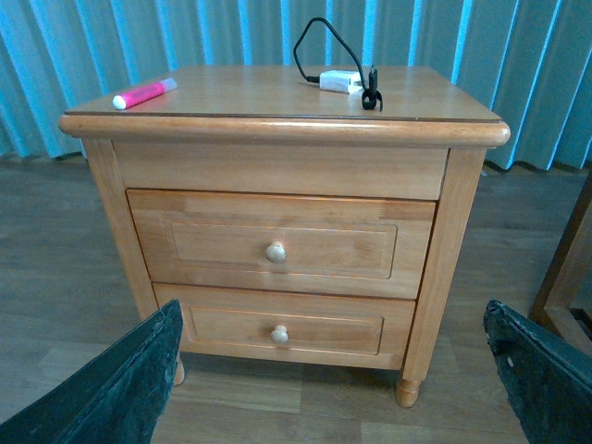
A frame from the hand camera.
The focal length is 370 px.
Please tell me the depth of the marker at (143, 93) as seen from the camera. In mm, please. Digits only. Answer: 445
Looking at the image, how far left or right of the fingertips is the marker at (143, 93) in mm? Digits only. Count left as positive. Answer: 195
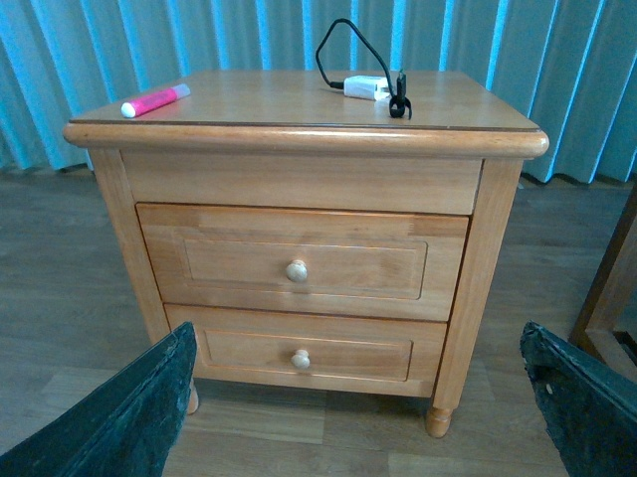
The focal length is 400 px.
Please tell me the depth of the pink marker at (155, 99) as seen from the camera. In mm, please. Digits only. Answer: 447
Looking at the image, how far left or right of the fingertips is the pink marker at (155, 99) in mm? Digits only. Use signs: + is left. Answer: 195
